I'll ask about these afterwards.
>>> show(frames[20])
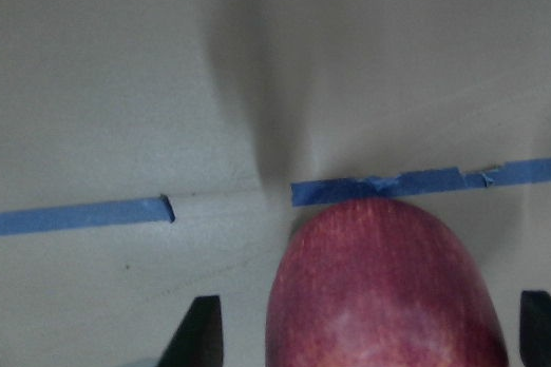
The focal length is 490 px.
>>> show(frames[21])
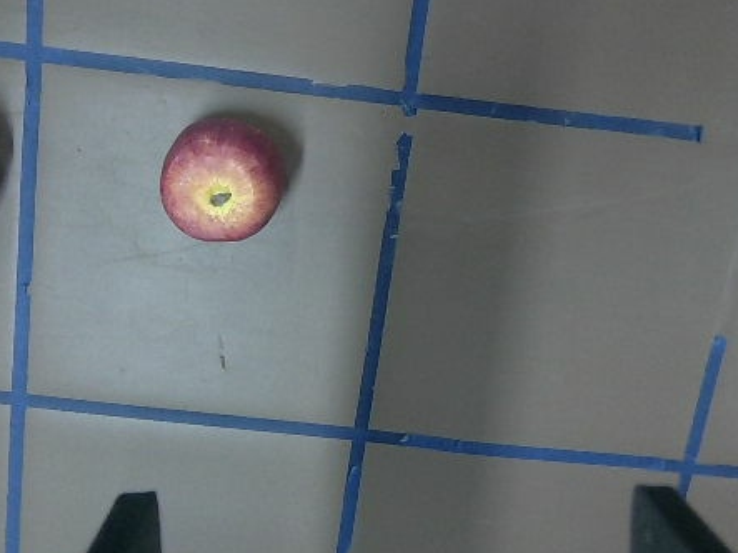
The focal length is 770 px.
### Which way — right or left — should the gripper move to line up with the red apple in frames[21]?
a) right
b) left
b)

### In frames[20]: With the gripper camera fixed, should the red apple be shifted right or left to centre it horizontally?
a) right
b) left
b)

